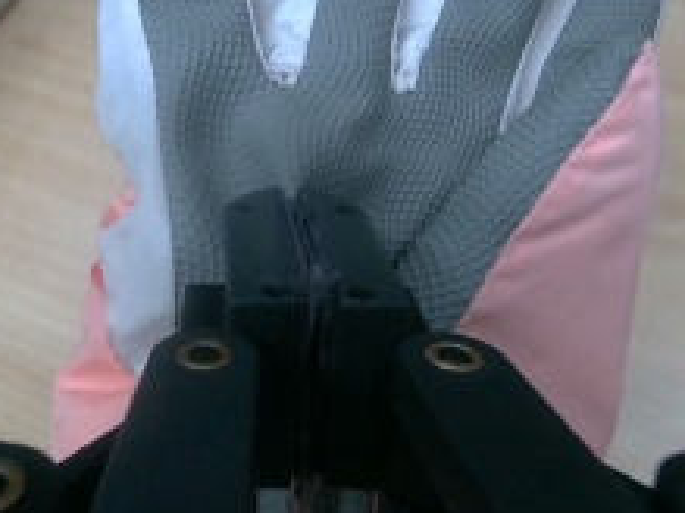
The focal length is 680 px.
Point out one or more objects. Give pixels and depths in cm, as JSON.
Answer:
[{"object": "glove", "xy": [370, 92], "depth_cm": 12.2}]

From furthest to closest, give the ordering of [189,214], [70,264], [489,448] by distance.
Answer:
[70,264]
[189,214]
[489,448]

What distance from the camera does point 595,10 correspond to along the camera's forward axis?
133mm

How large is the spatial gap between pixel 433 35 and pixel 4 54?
263mm

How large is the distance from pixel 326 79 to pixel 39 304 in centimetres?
17.2

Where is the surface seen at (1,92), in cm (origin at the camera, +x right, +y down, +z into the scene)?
(-16.1, -7.8, 29.7)

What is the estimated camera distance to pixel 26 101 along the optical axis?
293 mm

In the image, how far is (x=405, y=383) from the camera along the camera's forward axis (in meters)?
0.07

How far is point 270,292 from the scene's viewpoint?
83mm

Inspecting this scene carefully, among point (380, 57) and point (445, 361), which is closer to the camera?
point (445, 361)

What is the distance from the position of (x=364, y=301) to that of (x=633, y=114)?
0.220 ft

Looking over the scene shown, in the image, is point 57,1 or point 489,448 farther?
point 57,1

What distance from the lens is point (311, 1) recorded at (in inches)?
5.01

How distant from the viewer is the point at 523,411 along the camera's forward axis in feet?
0.22

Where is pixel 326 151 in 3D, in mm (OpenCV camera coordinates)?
(-3, -18, 120)

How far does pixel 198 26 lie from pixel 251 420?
0.249ft

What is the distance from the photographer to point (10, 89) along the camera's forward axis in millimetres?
298

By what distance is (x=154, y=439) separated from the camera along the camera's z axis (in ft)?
0.20
